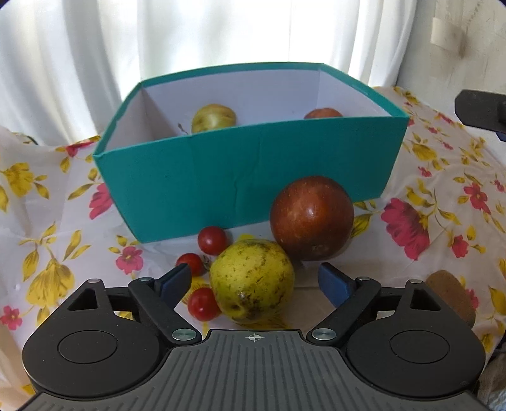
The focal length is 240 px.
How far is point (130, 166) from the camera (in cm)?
15.6
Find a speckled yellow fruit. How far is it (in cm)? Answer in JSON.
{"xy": [252, 276], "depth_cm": 13.9}
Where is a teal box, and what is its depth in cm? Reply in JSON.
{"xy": [173, 183], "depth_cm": 17.7}
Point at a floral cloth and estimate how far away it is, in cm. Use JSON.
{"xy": [438, 216], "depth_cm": 24.0}
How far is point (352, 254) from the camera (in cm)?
21.3
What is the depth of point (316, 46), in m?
0.434
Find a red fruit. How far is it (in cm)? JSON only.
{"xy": [202, 307], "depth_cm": 16.3}
